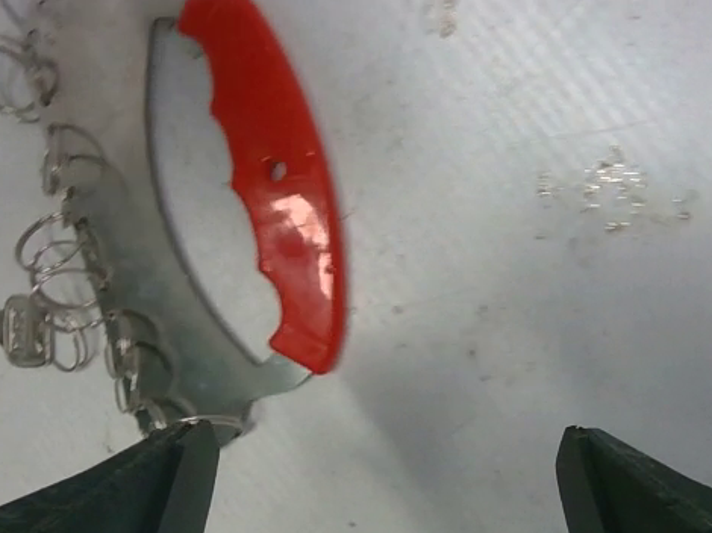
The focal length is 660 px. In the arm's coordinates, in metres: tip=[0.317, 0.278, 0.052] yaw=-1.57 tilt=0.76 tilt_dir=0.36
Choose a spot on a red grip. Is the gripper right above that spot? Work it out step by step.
Red grip: pixel (284, 188)
Where the gripper would land: (431, 394)
Gap right in the picture ≈ -0.044 m
Gap up in the picture ≈ 0.058 m
Picture right, in the arm's axes = (cos(yaw), sin(yaw)) = (cos(-1.57), sin(-1.57)) = (0.001, -1.000)
Picture up, in the arm's axes = (-sin(yaw), cos(yaw)) = (1.000, 0.001)
Move = gap right * picture right + gap up * picture up = -0.044 * (0.001, -1.000) + 0.058 * (1.000, 0.001) = (0.058, 0.044) m
Goal = tip + move = (0.317, 0.278) + (0.058, 0.044) = (0.375, 0.322) m
Length of the move = sqrt(0.058^2 + 0.044^2) = 0.073 m
Lined up (within 0.02 m)? 0.073 >= 0.02, so no
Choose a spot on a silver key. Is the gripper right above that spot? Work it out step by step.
Silver key: pixel (12, 326)
Where the gripper would land: (431, 394)
Gap right in the picture ≈ -0.152 m
Gap up in the picture ≈ 0.013 m
Picture right, in the arm's axes = (cos(yaw), sin(yaw)) = (cos(-1.57), sin(-1.57)) = (0.001, -1.000)
Picture up, in the arm's axes = (-sin(yaw), cos(yaw)) = (1.000, 0.001)
Move = gap right * picture right + gap up * picture up = -0.152 * (0.001, -1.000) + 0.013 * (1.000, 0.001) = (0.013, 0.152) m
Goal = tip + move = (0.317, 0.278) + (0.013, 0.152) = (0.330, 0.430) m
Length of the move = sqrt(0.013^2 + 0.152^2) = 0.153 m
Lined up (within 0.02 m)? 0.153 >= 0.02, so no
